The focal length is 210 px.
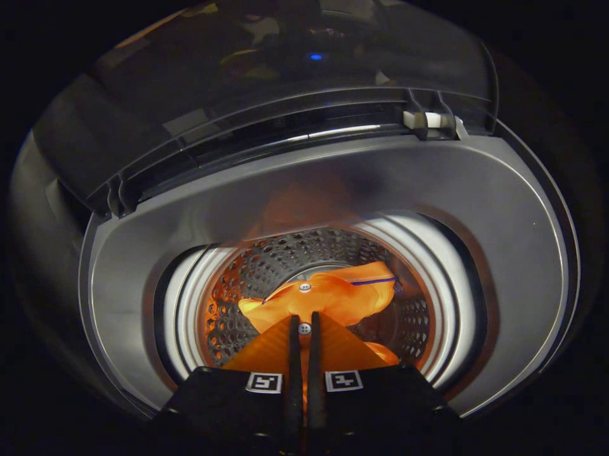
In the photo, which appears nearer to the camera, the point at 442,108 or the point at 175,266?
the point at 442,108

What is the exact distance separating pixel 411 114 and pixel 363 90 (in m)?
0.03

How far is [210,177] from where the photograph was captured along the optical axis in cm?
11.2

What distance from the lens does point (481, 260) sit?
0.352ft

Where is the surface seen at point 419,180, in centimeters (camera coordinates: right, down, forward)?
(6.9, -3.3, 10.9)

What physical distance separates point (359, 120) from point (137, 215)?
0.17m

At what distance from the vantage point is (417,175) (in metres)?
0.11

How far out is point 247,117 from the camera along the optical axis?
0.10 meters

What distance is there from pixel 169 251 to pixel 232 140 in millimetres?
117

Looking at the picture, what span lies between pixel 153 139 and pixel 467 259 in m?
0.24

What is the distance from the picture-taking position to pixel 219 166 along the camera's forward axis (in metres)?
0.12

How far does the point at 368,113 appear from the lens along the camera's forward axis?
0.10m

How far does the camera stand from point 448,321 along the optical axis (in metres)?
0.12

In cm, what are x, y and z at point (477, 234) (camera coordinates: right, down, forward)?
(12.1, 0.4, 10.9)

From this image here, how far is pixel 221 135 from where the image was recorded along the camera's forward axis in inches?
4.22

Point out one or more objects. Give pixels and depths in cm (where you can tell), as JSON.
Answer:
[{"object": "washing machine", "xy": [287, 189]}, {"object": "perforated drum", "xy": [255, 279]}, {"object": "raised lid", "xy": [273, 82], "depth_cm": 8.5}, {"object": "orange garment", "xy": [331, 298]}]

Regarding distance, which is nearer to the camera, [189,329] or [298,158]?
[298,158]

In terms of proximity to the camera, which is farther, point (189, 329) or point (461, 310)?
point (189, 329)
